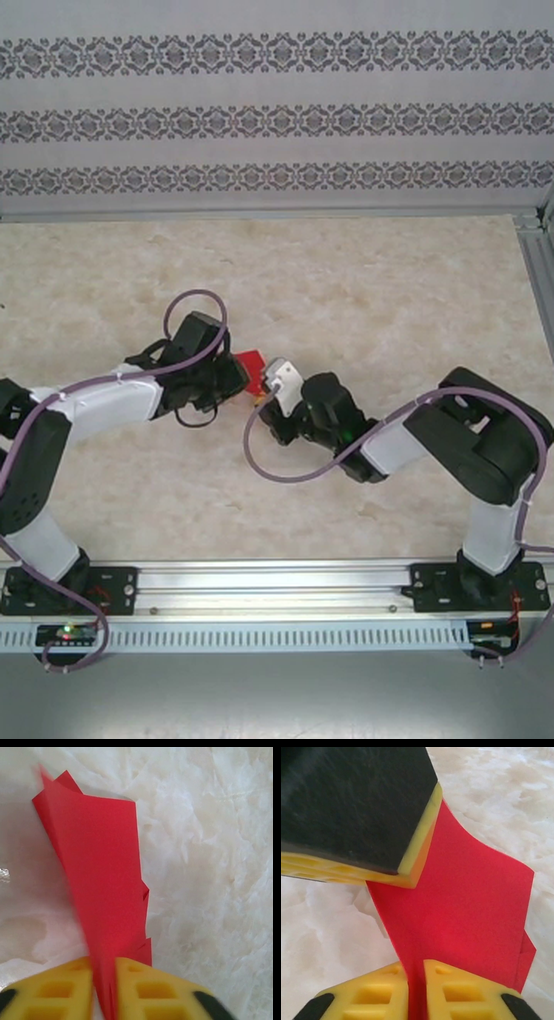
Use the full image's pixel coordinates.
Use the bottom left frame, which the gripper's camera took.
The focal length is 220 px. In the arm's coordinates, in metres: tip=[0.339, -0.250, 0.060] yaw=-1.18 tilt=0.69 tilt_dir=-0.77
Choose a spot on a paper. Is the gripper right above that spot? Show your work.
Paper: pixel (101, 872)
Going straight down, the gripper lands at: (56, 931)
Gap right in the image: about 0.029 m
Gap up in the image: about 0.034 m
Image right, in the arm's axes = (cos(yaw), sin(yaw)) = (cos(-1.18), sin(-1.18)) = (0.381, -0.925)
Image up, in the arm's axes = (-sin(yaw), cos(yaw)) = (0.925, 0.381)
Move = gap right * image right + gap up * image up = 0.029 * (0.381, -0.925) + 0.034 * (0.925, 0.381) = (0.042, -0.014) m
New position = tip + move = (0.339, -0.250) + (0.042, -0.014) = (0.381, -0.264) m
Length of the move = sqrt(0.042^2 + (-0.014)^2) = 0.044 m
Lined up (within 0.02 m)? 0.044 >= 0.02, so no
